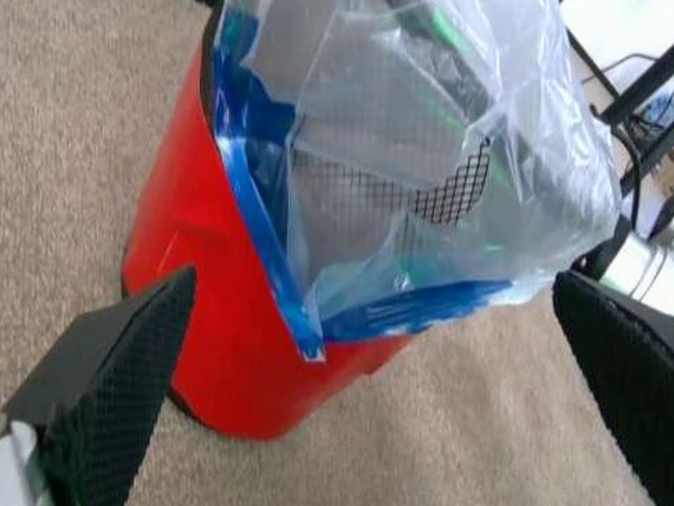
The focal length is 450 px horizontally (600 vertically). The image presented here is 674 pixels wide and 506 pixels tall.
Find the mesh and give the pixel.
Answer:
(430, 193)

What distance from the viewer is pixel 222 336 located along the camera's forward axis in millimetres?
262

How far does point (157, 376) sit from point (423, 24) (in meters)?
0.110

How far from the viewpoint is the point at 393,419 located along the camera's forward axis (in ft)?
1.479

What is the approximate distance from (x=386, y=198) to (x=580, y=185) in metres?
0.075

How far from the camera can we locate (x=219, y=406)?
302mm

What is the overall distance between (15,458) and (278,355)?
19.9 centimetres

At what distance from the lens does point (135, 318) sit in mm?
94

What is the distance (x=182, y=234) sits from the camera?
251 mm

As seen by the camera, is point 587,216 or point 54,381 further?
point 587,216

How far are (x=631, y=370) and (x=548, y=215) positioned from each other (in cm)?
8.4

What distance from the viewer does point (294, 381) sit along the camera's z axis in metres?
0.280

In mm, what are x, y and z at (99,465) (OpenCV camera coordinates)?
(-42, 28, 77)

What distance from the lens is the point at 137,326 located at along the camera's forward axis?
91 mm

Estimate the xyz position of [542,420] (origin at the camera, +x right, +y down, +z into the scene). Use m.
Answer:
(0.301, 0.184, 0.644)

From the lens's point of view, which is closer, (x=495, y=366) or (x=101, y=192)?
(x=101, y=192)

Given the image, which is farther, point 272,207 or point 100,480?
point 272,207

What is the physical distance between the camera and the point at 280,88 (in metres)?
0.166
